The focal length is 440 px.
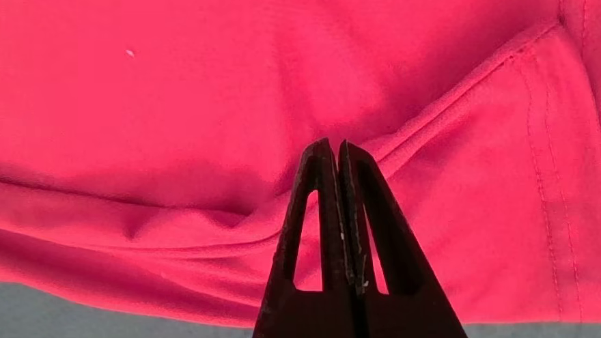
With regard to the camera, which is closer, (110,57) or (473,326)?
(110,57)

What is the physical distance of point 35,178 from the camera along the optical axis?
7.83 inches

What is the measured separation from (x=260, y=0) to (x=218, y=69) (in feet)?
0.100

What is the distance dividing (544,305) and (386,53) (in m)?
0.124

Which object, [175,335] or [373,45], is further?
[175,335]

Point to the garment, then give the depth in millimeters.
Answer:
(132, 78), 172 millimeters

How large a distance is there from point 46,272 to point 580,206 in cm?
23.4

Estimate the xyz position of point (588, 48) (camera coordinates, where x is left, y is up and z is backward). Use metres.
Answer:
(-0.100, 0.042, -0.153)

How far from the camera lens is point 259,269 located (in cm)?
19.2

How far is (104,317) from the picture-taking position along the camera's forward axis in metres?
0.267

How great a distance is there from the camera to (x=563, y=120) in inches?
6.19

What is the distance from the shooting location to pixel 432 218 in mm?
172

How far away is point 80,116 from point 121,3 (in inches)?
2.07

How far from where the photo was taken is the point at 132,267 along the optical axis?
209mm

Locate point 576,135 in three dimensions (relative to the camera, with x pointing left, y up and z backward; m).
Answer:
(-0.100, 0.012, -0.160)

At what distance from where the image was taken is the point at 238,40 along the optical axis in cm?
15.8

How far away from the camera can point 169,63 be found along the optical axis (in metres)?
0.167

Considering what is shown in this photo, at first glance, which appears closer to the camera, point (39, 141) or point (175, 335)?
point (39, 141)
